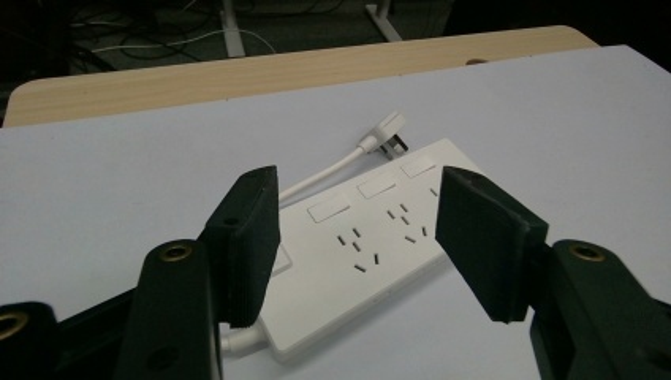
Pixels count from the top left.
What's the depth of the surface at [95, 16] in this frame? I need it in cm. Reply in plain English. I'd estimate 154.5 cm.
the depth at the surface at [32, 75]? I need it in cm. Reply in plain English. 116.1 cm from the camera.
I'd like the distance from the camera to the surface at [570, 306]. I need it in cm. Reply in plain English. Its depth is about 6.2 cm.
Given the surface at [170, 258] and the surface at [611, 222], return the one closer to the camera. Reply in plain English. the surface at [170, 258]
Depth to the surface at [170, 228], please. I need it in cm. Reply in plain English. 25.5 cm, roughly.
